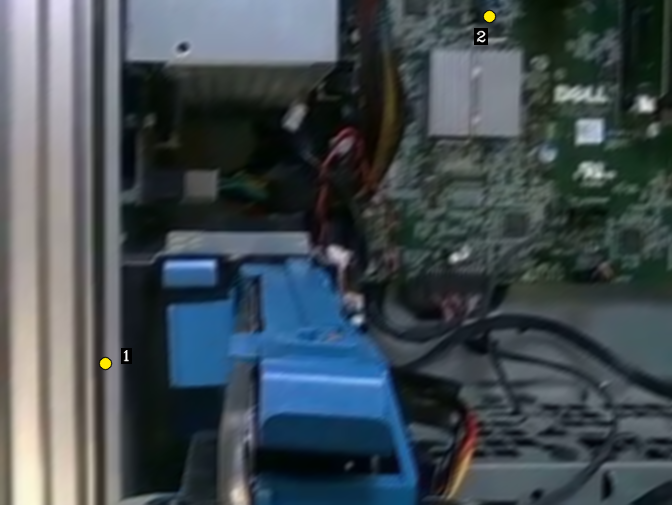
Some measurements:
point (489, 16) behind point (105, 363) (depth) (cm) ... 15.7
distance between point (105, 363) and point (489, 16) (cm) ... 25.7
